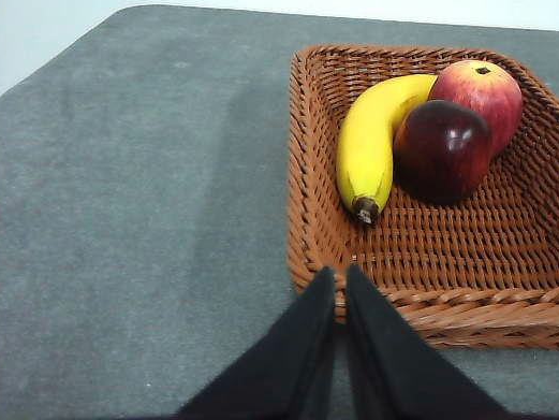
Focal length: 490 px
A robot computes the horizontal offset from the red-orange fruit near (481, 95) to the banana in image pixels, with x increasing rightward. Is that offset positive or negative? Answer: negative
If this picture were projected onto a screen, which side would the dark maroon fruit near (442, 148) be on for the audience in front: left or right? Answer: right
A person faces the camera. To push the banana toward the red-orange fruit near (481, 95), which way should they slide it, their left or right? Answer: left
